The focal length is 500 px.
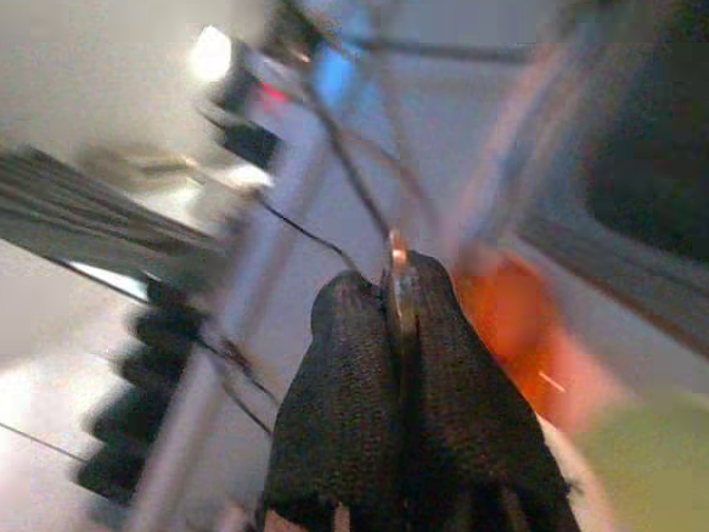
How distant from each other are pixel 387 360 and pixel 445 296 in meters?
0.016

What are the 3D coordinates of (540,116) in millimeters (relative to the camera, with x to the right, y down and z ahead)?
(189, -151, 501)

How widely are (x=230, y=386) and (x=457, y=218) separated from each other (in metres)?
0.330

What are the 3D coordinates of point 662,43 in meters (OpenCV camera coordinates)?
(0.255, -0.185, 0.409)

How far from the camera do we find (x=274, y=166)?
518 millimetres

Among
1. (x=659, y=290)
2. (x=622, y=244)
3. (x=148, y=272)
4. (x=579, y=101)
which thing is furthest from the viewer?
(x=148, y=272)

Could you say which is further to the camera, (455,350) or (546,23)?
(546,23)

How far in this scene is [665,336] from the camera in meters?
0.231

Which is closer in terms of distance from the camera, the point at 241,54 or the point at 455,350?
the point at 455,350

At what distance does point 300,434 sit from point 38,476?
872mm

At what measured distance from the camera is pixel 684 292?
9.19 inches

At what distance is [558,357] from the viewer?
314 mm

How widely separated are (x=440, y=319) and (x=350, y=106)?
467mm

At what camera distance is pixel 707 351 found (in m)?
0.204

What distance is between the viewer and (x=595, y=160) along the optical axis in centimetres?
41.2

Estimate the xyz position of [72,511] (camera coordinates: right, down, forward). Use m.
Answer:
(-0.409, 0.356, 0.707)

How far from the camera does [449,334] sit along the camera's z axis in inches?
2.78

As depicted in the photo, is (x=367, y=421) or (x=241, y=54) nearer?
(x=367, y=421)

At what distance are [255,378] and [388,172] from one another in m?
0.285

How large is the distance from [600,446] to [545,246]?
211mm

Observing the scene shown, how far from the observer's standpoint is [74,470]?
689mm

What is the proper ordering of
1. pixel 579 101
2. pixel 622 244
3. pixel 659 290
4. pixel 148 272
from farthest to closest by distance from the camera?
pixel 148 272 → pixel 579 101 → pixel 622 244 → pixel 659 290

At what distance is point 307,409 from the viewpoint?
0.210 ft
